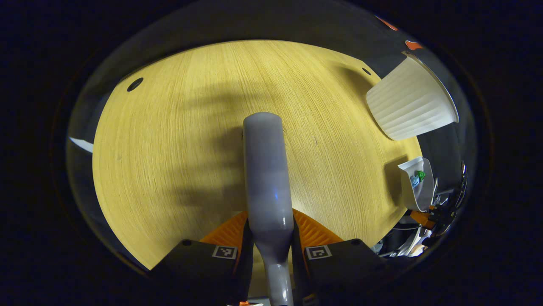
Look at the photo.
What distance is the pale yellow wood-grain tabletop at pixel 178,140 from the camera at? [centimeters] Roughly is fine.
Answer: 15 centimeters
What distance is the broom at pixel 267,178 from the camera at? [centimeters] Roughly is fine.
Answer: 9 centimeters
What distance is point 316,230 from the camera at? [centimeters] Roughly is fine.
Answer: 8 centimeters
